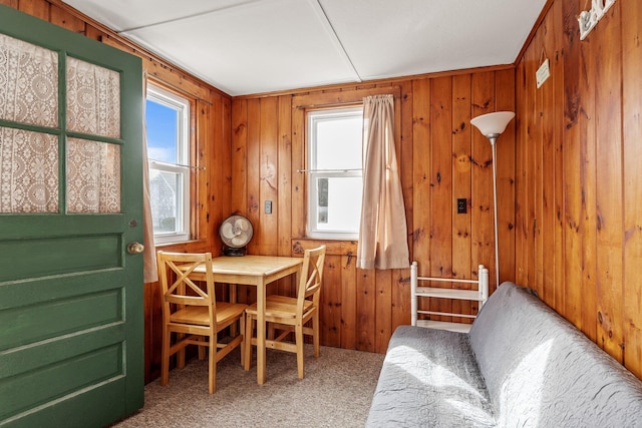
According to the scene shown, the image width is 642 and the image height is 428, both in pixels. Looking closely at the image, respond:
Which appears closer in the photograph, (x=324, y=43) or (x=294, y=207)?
(x=324, y=43)

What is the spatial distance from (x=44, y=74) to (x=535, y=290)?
9.33 ft

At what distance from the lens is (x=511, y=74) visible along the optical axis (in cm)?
260

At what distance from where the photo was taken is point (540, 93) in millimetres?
2018

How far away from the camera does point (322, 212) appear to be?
319 centimetres

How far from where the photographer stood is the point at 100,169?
6.08 ft

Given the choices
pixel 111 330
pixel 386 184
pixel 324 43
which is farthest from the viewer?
pixel 386 184

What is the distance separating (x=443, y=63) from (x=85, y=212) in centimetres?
252

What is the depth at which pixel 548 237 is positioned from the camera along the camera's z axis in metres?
1.90

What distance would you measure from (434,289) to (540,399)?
5.14ft

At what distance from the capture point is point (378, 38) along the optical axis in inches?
87.1

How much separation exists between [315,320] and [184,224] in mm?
1338

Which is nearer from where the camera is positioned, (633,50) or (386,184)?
(633,50)

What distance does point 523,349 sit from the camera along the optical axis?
142cm

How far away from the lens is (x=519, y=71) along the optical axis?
98.1 inches

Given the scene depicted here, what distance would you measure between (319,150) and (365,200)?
689 mm

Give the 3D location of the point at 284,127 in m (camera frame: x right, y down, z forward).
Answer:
(-0.34, -0.79, 3.19)

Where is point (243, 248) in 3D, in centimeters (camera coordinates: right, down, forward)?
(-72, 32, 322)

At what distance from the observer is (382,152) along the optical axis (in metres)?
2.82

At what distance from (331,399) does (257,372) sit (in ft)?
1.93

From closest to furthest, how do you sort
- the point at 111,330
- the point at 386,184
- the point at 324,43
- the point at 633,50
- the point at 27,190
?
1. the point at 633,50
2. the point at 27,190
3. the point at 111,330
4. the point at 324,43
5. the point at 386,184

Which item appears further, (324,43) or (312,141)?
(312,141)

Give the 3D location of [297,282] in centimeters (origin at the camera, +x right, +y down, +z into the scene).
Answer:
(-21, 61, 311)
